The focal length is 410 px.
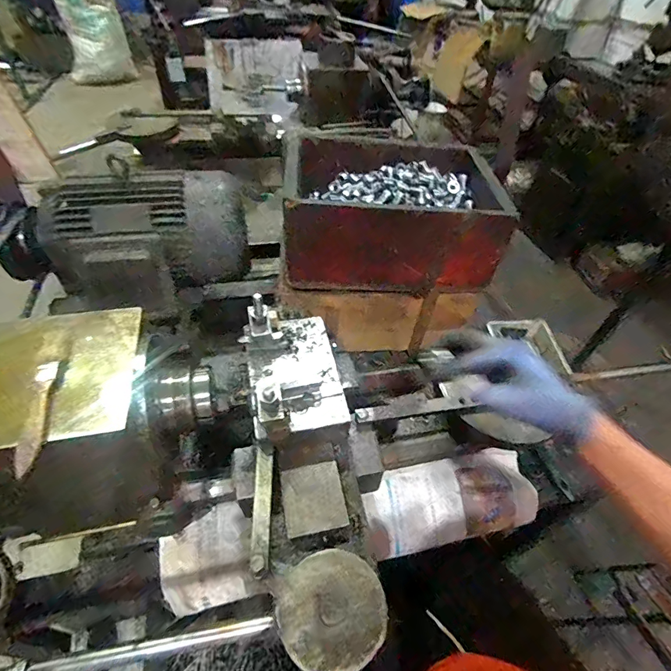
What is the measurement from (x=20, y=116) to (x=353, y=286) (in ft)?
2.106

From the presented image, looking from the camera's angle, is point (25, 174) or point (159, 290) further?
point (25, 174)

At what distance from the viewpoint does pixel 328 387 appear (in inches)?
20.34

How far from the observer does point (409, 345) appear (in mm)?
784

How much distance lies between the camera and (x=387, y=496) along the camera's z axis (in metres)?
0.593

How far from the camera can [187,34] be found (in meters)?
2.308

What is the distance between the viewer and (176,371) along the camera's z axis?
657 mm

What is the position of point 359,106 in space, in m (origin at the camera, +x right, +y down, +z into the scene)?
(0.073, -0.686, 1.208)

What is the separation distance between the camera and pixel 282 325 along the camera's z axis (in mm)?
573

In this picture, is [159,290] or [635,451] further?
[159,290]

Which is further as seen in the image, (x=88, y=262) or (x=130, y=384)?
(x=88, y=262)

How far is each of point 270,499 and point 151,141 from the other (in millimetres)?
1176

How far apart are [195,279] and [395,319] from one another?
1.165 feet

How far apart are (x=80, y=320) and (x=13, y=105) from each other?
1.746ft

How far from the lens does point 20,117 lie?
2.328ft

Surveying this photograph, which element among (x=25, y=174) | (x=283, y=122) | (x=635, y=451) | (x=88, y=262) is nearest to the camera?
(x=635, y=451)

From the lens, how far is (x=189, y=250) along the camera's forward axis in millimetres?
656

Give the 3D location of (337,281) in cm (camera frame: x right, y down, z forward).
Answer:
(0.4, -8.9, 66.8)

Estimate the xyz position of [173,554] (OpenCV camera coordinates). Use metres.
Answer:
(-0.214, 0.289, 0.542)

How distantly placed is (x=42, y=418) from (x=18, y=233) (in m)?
0.460

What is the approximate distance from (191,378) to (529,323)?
69.7cm

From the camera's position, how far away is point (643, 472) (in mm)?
348

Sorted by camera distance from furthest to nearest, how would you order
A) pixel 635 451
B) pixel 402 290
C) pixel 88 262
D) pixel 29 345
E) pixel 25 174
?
pixel 25 174 → pixel 402 290 → pixel 88 262 → pixel 29 345 → pixel 635 451
